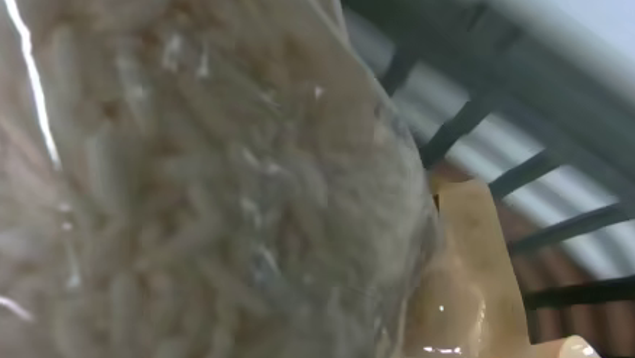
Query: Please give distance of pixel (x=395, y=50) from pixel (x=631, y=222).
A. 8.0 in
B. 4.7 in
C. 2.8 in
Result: B
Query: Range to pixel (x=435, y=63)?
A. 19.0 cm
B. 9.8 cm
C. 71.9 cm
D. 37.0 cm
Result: A
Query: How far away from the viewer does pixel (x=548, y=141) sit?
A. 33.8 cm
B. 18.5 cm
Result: B
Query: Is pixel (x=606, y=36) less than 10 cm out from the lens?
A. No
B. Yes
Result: A
